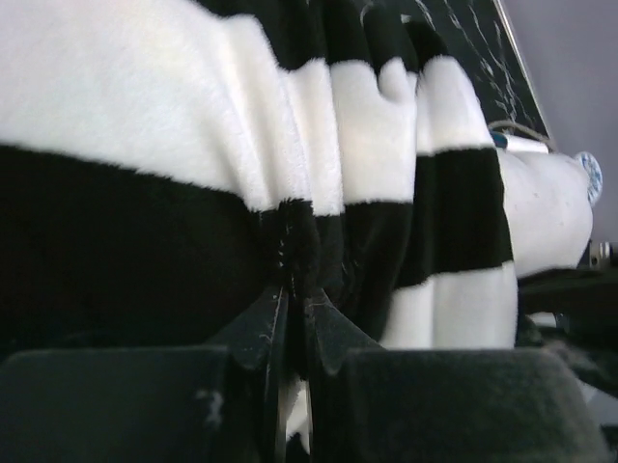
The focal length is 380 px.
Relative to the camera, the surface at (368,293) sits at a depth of 0.158 meters.
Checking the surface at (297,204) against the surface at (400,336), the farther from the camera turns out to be the surface at (400,336).
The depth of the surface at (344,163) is 0.153 meters.
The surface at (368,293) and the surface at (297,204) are 0.054 meters apart.
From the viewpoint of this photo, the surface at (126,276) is 0.117 meters away.
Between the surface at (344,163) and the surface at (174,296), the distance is 0.082 meters.
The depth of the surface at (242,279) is 0.128 meters.
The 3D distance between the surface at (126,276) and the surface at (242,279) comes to 0.036 meters.
